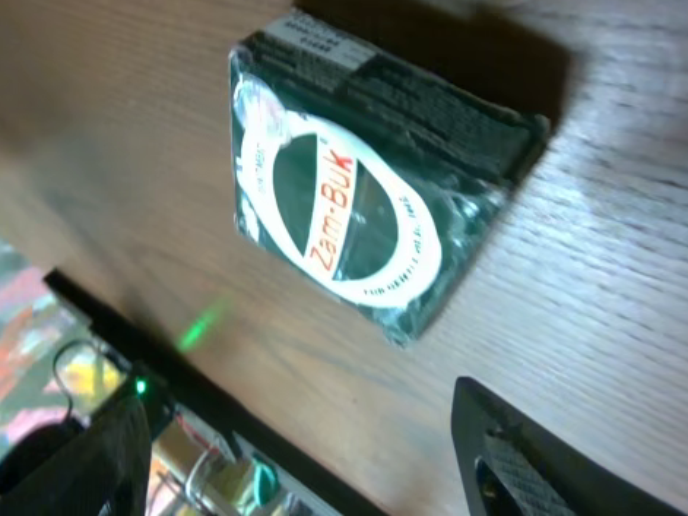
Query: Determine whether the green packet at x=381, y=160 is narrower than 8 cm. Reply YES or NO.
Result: YES.
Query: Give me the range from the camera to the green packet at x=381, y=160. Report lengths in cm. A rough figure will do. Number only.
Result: 8
